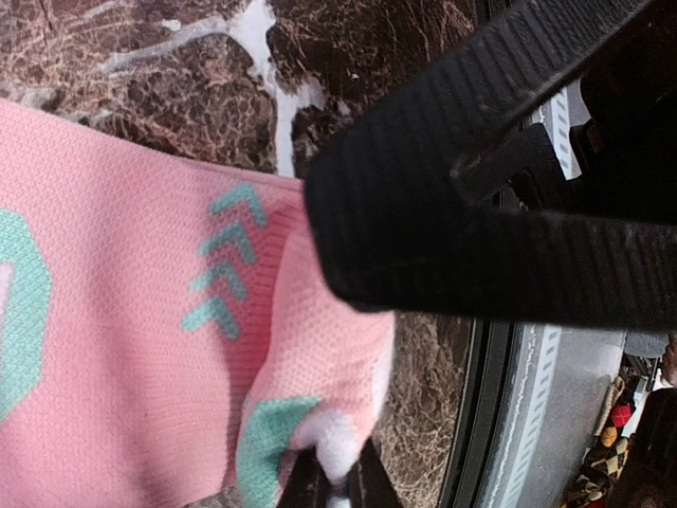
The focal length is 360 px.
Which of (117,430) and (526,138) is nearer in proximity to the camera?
(117,430)

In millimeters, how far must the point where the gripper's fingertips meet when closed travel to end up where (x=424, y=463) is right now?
86

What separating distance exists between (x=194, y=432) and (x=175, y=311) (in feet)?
0.103

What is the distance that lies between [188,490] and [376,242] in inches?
3.57

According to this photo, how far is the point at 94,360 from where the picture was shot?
63mm

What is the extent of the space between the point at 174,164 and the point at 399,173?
0.199ft

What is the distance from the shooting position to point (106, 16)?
2.57 inches

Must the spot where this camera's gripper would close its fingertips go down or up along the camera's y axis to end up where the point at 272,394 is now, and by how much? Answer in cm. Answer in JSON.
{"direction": "up", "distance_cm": 2.5}

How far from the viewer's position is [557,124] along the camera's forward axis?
8.01 inches

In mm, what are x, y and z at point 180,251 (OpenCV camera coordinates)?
(-32, -1, 73)

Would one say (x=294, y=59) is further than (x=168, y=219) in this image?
Yes

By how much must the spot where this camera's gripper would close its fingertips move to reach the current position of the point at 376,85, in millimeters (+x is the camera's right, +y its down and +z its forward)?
(14, -113, 22)

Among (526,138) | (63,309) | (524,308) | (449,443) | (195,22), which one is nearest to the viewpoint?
(524,308)

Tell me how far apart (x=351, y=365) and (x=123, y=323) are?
1.90 inches

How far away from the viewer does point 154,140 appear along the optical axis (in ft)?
0.255

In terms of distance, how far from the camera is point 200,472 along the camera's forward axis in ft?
0.264

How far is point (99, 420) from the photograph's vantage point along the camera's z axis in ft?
0.207

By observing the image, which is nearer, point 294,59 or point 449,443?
point 294,59

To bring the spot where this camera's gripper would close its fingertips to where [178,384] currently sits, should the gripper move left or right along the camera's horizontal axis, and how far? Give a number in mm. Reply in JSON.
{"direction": "left", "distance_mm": 37}

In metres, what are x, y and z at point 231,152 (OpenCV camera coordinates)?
(-0.026, -0.027, 0.089)

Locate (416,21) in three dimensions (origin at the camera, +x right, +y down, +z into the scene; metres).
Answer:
(0.035, -0.096, 0.125)

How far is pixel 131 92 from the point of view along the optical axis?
0.239 ft

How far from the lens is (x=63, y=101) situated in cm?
6.3

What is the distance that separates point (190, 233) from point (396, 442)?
0.118m

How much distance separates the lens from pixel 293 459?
7.4 centimetres

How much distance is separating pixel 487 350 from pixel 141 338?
0.528 ft

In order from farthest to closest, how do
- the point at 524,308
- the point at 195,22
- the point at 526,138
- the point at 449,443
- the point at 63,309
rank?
the point at 449,443 > the point at 526,138 > the point at 195,22 > the point at 63,309 > the point at 524,308
